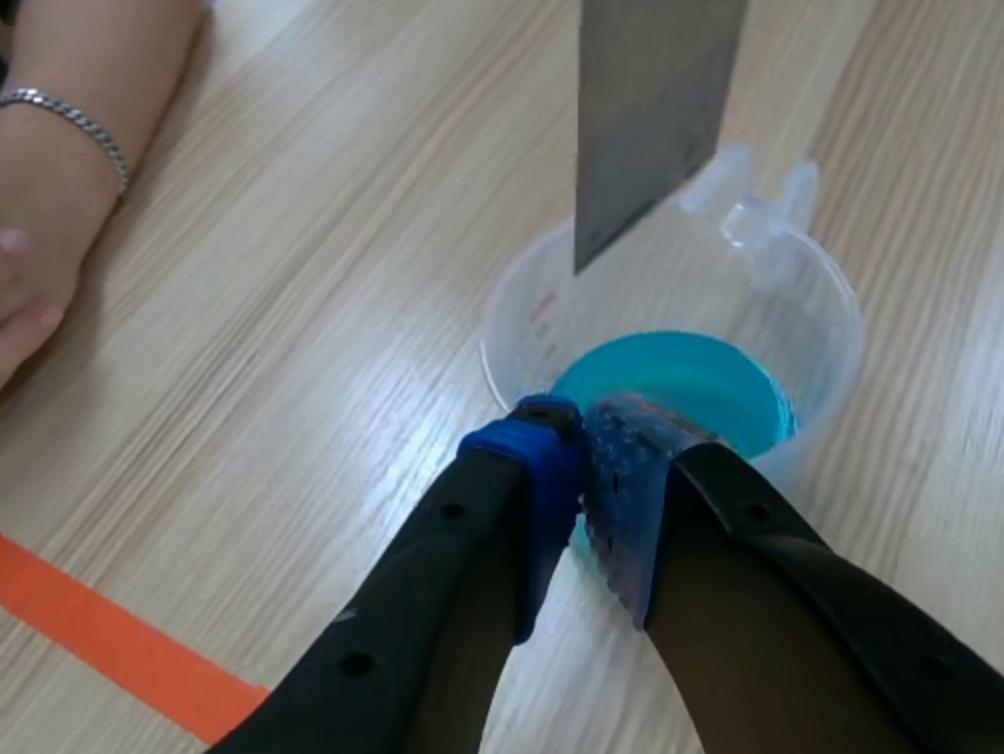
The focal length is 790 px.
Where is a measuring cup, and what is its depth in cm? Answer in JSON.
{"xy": [725, 267], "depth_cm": 23.3}
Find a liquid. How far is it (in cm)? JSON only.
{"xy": [699, 377], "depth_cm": 26.0}
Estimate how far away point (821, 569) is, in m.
0.079
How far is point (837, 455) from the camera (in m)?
0.263
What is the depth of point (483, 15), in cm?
44.8
